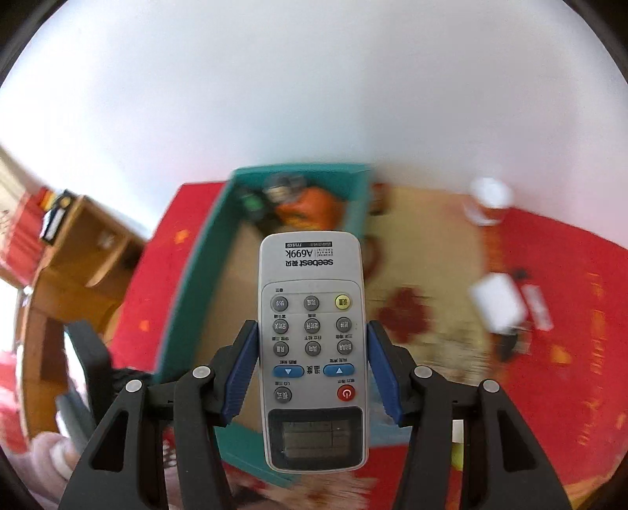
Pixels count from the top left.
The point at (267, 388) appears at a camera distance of 9.7cm.
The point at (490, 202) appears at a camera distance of 19.6cm.
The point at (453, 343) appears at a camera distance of 19.2cm.
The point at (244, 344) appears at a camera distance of 9.3cm.
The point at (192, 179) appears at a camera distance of 38.2cm.
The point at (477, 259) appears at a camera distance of 21.7cm.
